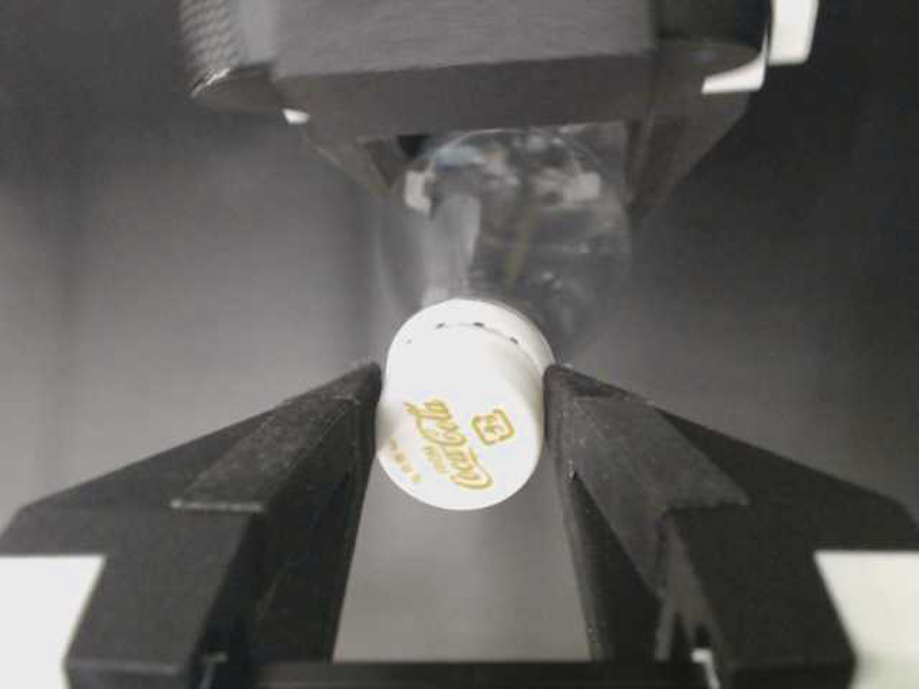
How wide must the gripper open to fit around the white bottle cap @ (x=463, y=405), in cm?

That'd be about 2.7 centimeters.

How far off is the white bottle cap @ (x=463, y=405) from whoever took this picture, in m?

0.150 meters from the camera.

